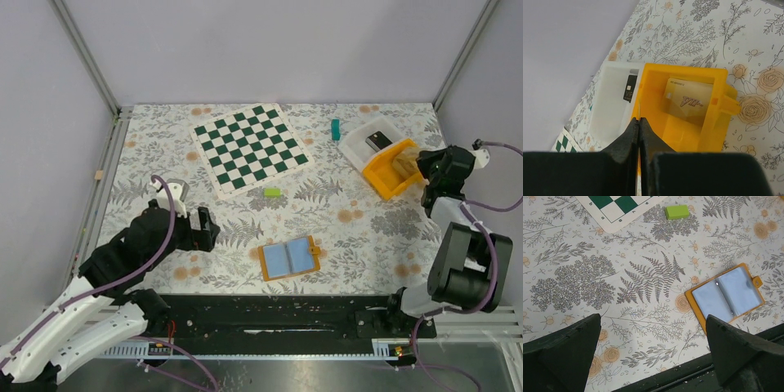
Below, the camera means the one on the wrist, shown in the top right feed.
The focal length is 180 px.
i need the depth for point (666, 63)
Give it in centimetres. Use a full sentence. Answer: The estimated depth of point (666, 63) from the camera is 34.2 cm.
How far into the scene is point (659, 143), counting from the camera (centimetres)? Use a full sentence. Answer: Seen from the camera, point (659, 143) lies at a depth of 9.1 cm.
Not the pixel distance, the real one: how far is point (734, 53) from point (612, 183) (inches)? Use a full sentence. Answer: The segment joining point (734, 53) and point (612, 183) has a length of 10.6 in.
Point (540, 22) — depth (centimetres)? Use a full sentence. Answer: The z-distance from the camera to point (540, 22) is 35.3 cm.
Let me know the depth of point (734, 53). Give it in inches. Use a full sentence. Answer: Relative to the camera, point (734, 53) sits at a depth of 10.3 in.
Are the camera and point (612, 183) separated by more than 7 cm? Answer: No.
